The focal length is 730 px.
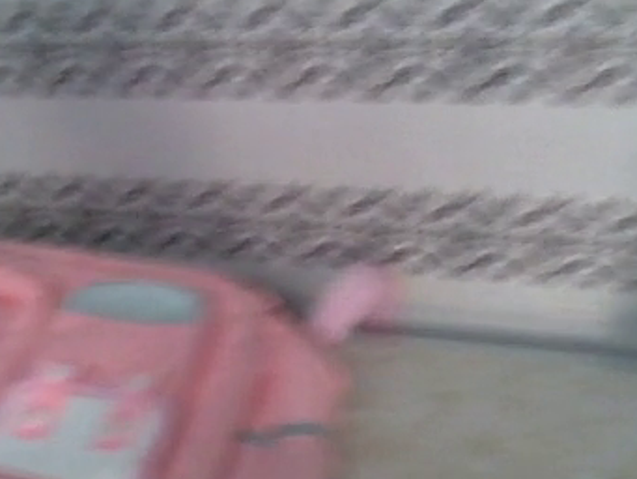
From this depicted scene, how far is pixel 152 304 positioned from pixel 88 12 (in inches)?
7.97

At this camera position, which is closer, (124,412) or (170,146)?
(124,412)

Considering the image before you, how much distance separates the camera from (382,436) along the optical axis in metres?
0.466

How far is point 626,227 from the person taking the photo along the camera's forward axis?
50.1 centimetres

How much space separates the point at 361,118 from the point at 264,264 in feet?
0.494

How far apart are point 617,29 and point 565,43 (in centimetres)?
2.8

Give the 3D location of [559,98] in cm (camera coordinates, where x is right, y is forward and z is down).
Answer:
(14.7, 46.6, -8.5)

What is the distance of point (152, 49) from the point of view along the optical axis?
1.672ft

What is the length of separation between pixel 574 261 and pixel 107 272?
0.335 m

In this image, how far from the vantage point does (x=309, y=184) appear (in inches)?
21.22

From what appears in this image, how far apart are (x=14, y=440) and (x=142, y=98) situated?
25.5cm

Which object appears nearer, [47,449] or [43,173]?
[47,449]

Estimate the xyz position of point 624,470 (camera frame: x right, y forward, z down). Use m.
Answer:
(0.182, 0.429, 0.137)

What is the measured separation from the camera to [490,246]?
53.2 cm

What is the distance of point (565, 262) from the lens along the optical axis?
0.526 metres

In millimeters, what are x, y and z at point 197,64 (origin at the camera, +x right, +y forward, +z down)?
(-83, 508, -118)

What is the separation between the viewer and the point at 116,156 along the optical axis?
0.564m

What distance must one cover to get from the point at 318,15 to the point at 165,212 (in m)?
0.202

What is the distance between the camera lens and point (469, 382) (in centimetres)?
50.2

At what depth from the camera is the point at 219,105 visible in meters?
0.522

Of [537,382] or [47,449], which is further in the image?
[537,382]
